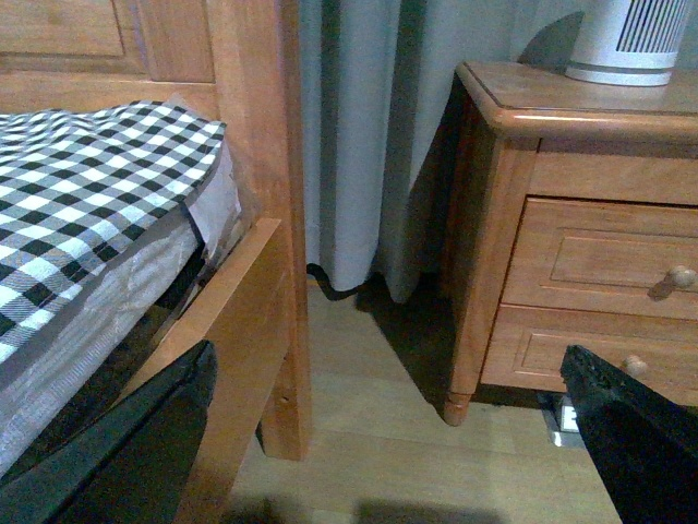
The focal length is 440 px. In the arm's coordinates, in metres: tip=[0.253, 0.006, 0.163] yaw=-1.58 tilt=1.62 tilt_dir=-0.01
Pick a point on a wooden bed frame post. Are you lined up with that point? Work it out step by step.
Wooden bed frame post: at (256, 164)
Where the gripper would land if lowered straight down: below the image
Gap right in the image ≈ -0.090 m
Gap up in the image ≈ 0.308 m
Image right, in the arm's axes = (cos(yaw), sin(yaw)) = (cos(-1.58), sin(-1.58)) = (-0.009, -1.000)
Image up, in the arm's axes = (-sin(yaw), cos(yaw)) = (1.000, -0.009)
Move = gap right × image right + gap up × image up = -0.090 × (-0.009, -1.000) + 0.308 × (1.000, -0.009) = (0.309, 0.087) m
New position = tip + move = (0.253, 0.006) + (0.309, 0.087) = (0.562, 0.093) m
Length of the move = √(0.309² + 0.087²) = 0.321 m
Lined up (within 0.02 m)? 0.321 ≥ 0.02, so no
